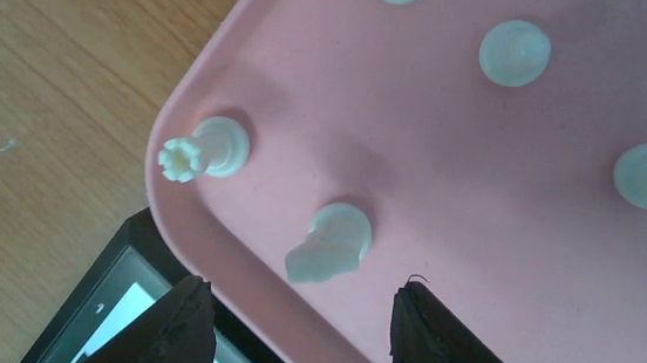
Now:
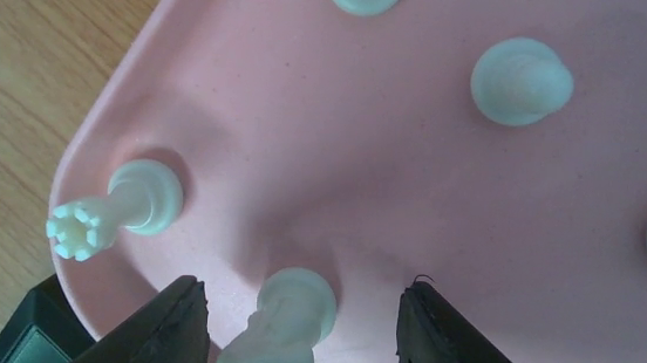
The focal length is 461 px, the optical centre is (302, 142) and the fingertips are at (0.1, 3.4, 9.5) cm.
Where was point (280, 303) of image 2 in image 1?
[329, 226]
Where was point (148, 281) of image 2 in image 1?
[218, 219]
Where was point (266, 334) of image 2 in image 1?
[321, 242]
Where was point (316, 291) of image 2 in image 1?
[356, 220]
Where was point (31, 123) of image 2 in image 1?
[124, 91]
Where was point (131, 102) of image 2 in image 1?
[215, 70]
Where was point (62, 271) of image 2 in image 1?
[154, 202]
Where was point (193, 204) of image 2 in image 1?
[258, 153]
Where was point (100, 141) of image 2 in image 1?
[190, 99]
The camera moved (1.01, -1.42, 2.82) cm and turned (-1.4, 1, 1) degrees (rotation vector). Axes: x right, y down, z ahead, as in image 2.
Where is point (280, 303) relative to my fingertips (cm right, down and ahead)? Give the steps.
Match in image 1: (329, 226)
Lens distortion: small
With the camera's turn undone = (329, 226) rotated by (1.4, -1, -1) degrees = (322, 214)
Parallax in y = 214 - 303 = -89 px
Pixels from centre = 214 - 142 = 72 px
Depth = (focal length * move down - pixels from centre * move ahead) / parallax = (461 * (-1.42) - 72 * 2.82) / (-89) = (-654.62 - 203.04) / (-89) = -857.66 / (-89) = 9.6 cm
Right of the camera = (x - centre x) * depth / focal length = (280 - 302) * 9.6 / 461 = -0.5 cm
Down from the camera = (y - centre y) * depth / focal length = (303 - 142) * 9.6 / 461 = 3.4 cm
Offset = (right, down, depth) - fingertips = (-0.5, 3.4, 9.6) - (0.1, 3.4, 9.5) = (-0.6, 0.0, 0.1) cm
Between the fingers? yes
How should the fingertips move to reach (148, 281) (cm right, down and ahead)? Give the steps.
Match in image 1: (218, 219)
Lens distortion: small
With the camera's turn undone = (218, 219) rotated by (1.4, -1, -1) degrees = (211, 209)
Parallax in y = 209 - 281 = -72 px
Pixels from centre = 209 - 142 = 67 px
Depth = (focal length * move down - pixels from centre * move ahead) / parallax = (461 * (-1.42) - 67 * 2.82) / (-72) = (-654.62 - 188.94) / (-72) = -843.56 / (-72) = 11.7 cm
Right of the camera = (x - centre x) * depth / focal length = (148 - 302) * 11.7 / 461 = -3.9 cm
Down from the camera = (y - centre y) * depth / focal length = (281 - 142) * 11.7 / 461 = 3.5 cm
Offset = (right, down, depth) - fingertips = (-3.9, 3.5, 11.7) - (0.1, 3.4, 9.5) = (-4.0, 0.1, 2.2) cm
Between the fingers? no
